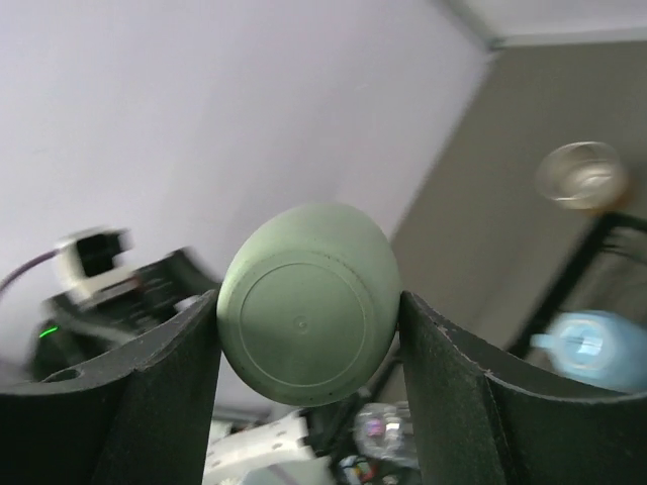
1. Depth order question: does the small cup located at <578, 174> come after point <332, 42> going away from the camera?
no
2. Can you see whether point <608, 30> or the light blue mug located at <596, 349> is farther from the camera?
point <608, 30>
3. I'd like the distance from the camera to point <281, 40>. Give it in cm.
68.6
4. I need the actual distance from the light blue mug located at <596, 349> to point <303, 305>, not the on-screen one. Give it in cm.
35.6
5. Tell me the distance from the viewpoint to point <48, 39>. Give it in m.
0.571
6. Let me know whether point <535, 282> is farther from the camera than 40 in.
no
